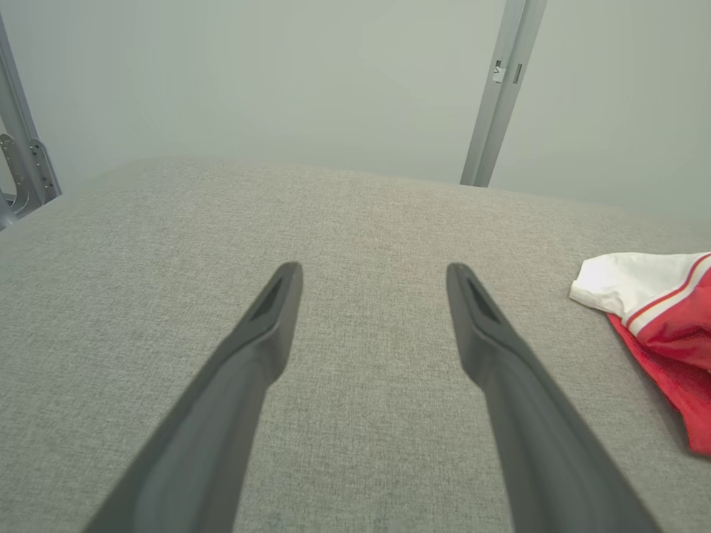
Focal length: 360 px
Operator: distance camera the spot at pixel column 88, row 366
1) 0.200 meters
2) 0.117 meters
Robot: 1
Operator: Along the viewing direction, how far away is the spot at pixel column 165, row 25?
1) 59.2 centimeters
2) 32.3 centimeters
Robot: 1
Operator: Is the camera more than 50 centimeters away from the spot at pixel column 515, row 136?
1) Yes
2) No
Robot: 1
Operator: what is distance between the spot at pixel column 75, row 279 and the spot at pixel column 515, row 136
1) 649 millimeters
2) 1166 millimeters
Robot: 1
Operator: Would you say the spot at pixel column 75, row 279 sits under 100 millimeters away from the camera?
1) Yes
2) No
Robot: 2
